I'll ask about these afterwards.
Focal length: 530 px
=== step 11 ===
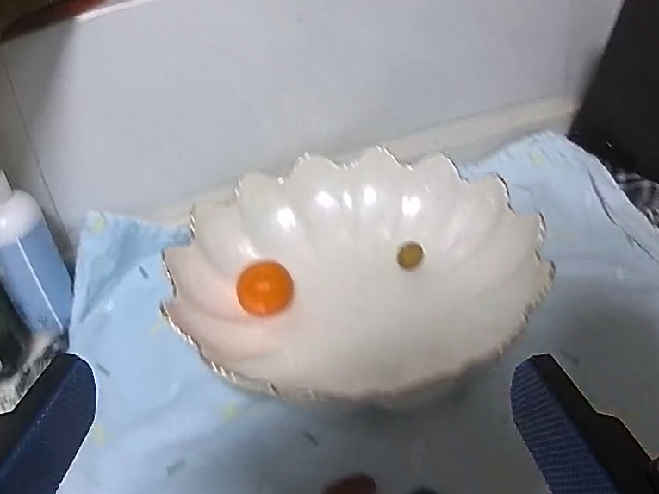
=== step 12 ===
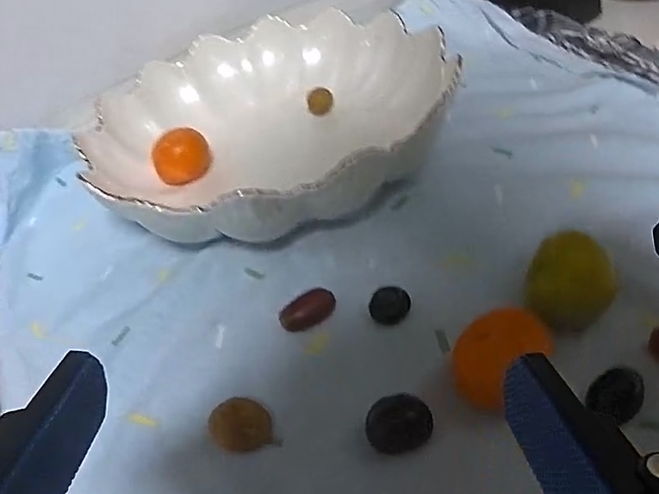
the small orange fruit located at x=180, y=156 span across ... 1.8 in.
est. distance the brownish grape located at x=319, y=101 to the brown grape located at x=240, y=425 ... 11.2 in.
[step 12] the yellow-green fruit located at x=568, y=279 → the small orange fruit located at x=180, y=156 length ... 11.0 in.
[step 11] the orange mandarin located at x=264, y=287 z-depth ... 15.8 in.
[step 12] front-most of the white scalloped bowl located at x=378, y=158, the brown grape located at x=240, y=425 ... The brown grape.
